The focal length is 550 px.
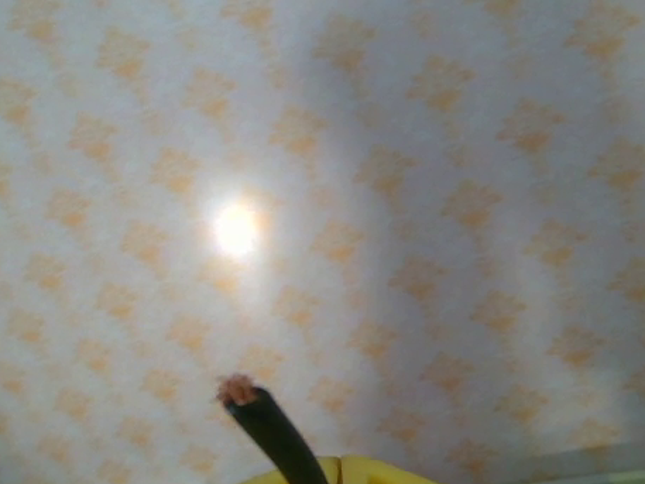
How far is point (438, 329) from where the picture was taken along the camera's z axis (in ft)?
1.979

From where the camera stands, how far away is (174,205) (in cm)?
61.1

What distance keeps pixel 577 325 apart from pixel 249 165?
384 mm

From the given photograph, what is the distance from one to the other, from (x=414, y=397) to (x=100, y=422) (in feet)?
1.411

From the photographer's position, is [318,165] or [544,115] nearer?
[544,115]

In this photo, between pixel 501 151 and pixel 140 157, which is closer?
pixel 501 151

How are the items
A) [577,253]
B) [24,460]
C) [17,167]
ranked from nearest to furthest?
[577,253]
[17,167]
[24,460]

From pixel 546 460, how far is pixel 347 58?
509 millimetres

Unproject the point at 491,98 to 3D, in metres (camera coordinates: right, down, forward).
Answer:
(0.156, -0.132, 0.509)

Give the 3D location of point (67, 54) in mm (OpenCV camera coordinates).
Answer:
(-257, -189, 575)

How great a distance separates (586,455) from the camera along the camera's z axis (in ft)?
2.041

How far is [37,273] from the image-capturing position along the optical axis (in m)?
0.679

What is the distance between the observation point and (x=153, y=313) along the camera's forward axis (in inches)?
26.29

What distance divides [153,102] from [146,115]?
0.016 m

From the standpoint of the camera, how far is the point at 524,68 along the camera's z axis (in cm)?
49.5

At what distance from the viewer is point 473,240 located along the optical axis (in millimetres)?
560

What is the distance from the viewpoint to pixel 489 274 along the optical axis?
0.569m
